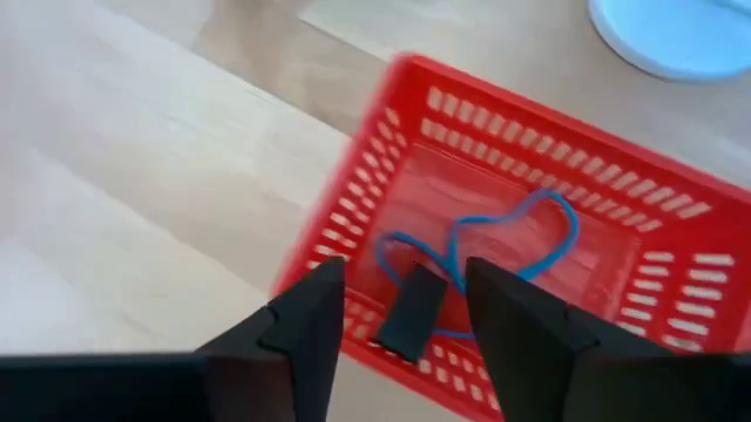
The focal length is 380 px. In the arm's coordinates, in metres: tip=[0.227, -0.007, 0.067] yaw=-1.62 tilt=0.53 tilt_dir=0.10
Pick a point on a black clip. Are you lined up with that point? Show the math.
Black clip: pixel (413, 315)
Going straight down, the gripper lands at: (410, 274)
Error right in the image ≈ 0.002 m
Error up in the image ≈ -0.017 m
Image right, in the arm's axes = (cos(yaw), sin(yaw)) = (cos(-1.62), sin(-1.62)) = (-0.049, -0.999)
Image up, in the arm's axes = (-sin(yaw), cos(yaw)) = (0.999, -0.049)
Move = error right * image right + error up * image up = 0.002 * (-0.049, -0.999) + (-0.017) * (0.999, -0.049) = (-0.017, -0.001) m
Target = tip + move = (0.227, -0.007) + (-0.017, -0.001) = (0.210, -0.008) m
Length of the move = sqrt((-0.017)^2 + (-0.001)^2) = 0.017 m
Lined up (within 0.02 m)? 0.017 < 0.02, so yes
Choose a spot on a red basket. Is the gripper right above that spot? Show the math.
Red basket: pixel (351, 211)
Going straight down, the gripper lands at: (410, 274)
Error right in the image ≈ -0.024 m
Error up in the image ≈ 0.026 m
Image right, in the arm's axes = (cos(yaw), sin(yaw)) = (cos(-1.62), sin(-1.62)) = (-0.049, -0.999)
Image up, in the arm's axes = (-sin(yaw), cos(yaw)) = (0.999, -0.049)
Move = error right * image right + error up * image up = -0.024 * (-0.049, -0.999) + 0.026 * (0.999, -0.049) = (0.027, 0.023) m
Target = tip + move = (0.227, -0.007) + (0.027, 0.023) = (0.254, 0.016) m
Length of the move = sqrt(0.027^2 + 0.023^2) = 0.035 m
Lined up (within 0.02 m)? 0.035 >= 0.02, so no
